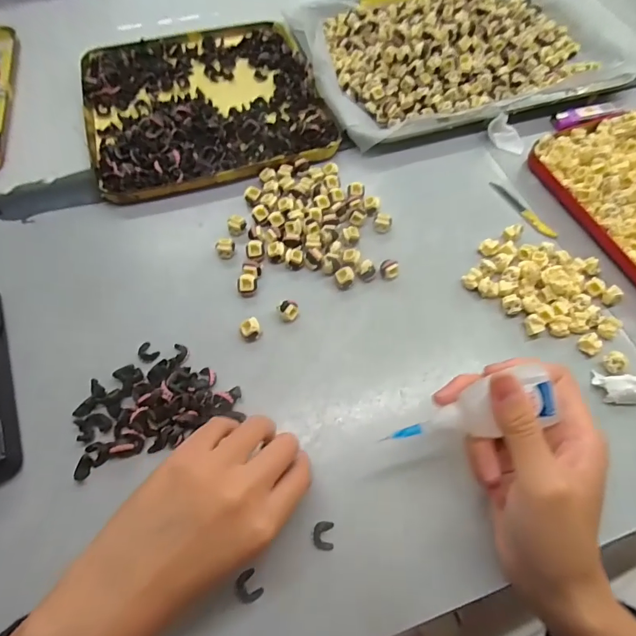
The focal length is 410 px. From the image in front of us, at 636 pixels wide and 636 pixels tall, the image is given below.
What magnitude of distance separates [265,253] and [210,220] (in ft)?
0.239

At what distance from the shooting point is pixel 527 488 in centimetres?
20.4

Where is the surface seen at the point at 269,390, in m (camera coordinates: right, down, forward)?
(-0.036, 0.054, 0.306)

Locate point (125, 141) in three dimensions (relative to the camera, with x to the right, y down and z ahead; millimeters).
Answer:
(-188, -173, 399)

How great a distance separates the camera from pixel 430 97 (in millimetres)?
431

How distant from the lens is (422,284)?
1.151 ft

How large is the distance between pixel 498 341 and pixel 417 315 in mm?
67

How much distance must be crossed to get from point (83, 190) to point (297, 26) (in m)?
0.322

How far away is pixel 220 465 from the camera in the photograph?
0.216m

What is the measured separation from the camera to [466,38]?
0.451 metres

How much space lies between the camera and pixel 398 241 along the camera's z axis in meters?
0.371

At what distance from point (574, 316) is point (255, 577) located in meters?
0.300

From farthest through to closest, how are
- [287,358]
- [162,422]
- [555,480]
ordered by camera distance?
[287,358] → [162,422] → [555,480]

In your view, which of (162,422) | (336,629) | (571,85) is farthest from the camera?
(571,85)

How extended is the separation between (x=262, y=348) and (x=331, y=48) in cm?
38.8

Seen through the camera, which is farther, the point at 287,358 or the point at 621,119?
the point at 621,119

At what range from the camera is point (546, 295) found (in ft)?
1.108

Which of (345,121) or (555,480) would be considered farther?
(345,121)

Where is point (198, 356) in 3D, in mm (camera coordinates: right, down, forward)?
(-91, 29, 312)

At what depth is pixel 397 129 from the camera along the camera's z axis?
16.12 inches

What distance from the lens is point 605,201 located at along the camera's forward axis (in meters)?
0.375

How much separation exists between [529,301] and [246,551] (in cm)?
27.7

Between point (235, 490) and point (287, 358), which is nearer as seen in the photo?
point (235, 490)
